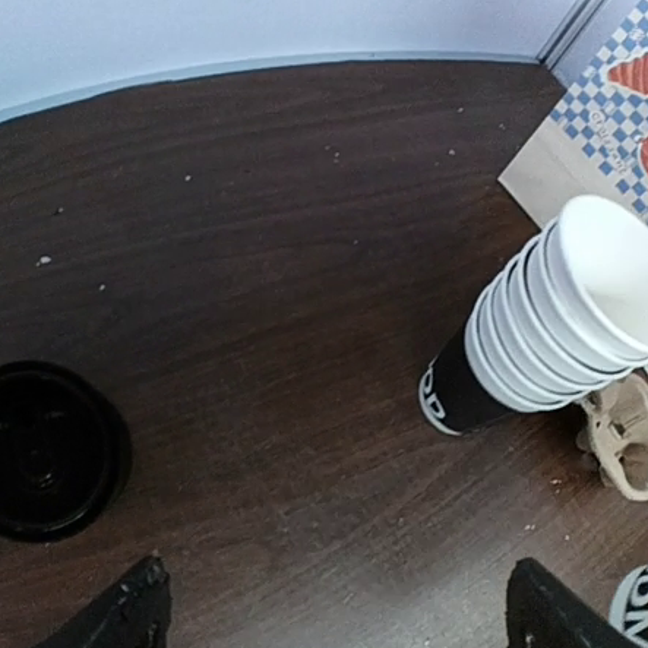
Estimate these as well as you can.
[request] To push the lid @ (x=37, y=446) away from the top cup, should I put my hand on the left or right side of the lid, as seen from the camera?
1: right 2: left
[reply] 1
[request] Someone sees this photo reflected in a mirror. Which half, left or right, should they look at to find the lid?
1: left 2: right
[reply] 2
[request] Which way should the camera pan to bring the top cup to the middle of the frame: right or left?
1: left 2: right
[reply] 2
